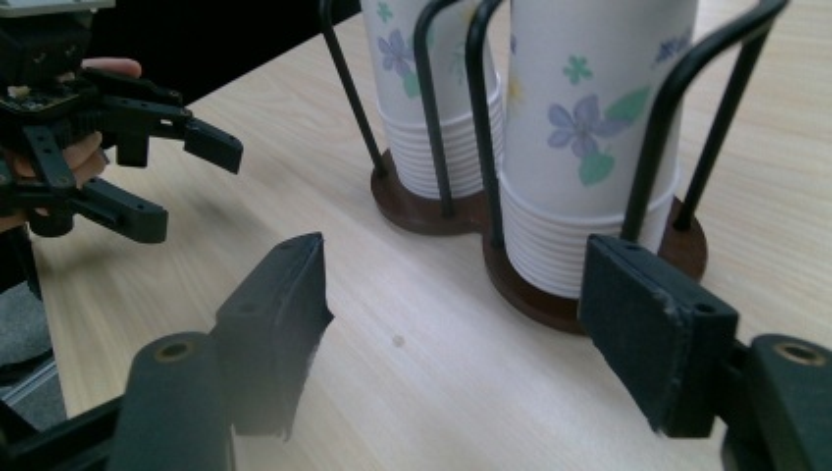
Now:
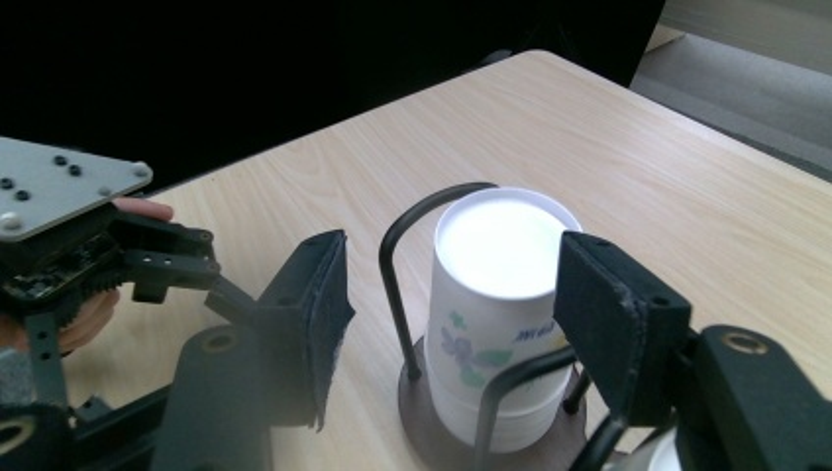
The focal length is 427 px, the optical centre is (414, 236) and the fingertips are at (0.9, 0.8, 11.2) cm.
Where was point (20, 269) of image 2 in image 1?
[11, 79]
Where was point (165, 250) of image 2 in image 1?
[140, 98]
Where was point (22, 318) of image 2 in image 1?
[21, 128]
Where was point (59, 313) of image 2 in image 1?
[55, 131]
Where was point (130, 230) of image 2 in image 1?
[103, 81]
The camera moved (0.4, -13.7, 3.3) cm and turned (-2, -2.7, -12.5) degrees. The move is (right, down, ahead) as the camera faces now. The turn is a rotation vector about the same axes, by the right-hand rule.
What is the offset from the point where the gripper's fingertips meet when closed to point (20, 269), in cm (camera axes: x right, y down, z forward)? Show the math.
Same point in image 1: (11, 79)
Lens distortion: small
Corrected for the turn = (11, 79) rotated by (2, 2.7, 12.5) degrees = (84, -11)
Parallax in y = -11 − 269 = -280 px
Pixels from centre = -11 − 236 = -247 px
Depth = (focal length × move down − pixels from centre × move ahead) / parallax = (427 × (-13.7) − (-247) × 3.3) / (-280) = (-5849.9 − (-815.1)) / (-280) = -5034.8 / (-280) = 18.0 cm
Right of the camera ≈ -16.8 cm
Down from the camera ≈ 1.4 cm
From the fingertips = (right, down, depth) − fingertips = (-16.8, 1.4, 18.0) − (0.9, 0.8, 11.2) = (-17.7, 0.6, 6.8) cm
Between the fingers? no
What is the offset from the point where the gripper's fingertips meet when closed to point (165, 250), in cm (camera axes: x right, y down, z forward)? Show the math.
Same point in image 1: (140, 98)
Lens distortion: small
Corrected for the turn = (140, 98) rotated by (2, 2.7, 12.5) degrees = (201, 32)
Parallax in y = 32 − 250 = -218 px
Pixels from centre = 32 − 236 = -204 px
Depth = (focal length × move down − pixels from centre × move ahead) / parallax = (427 × (-13.7) − (-204) × 3.3) / (-218) = (-5849.9 − (-673.2)) / (-218) = -5176.7 / (-218) = 23.7 cm
Right of the camera = (x − centre x) × depth / focal length = (165 − 414) × 23.7 / 427 = -13.8 cm
Down from the camera = (y − centre y) × depth / focal length = (250 − 236) × 23.7 / 427 = 0.8 cm
From the fingertips = (right, down, depth) − fingertips = (-13.8, 0.8, 23.7) − (0.9, 0.8, 11.2) = (-14.7, 0.0, 12.5) cm
Between the fingers? no
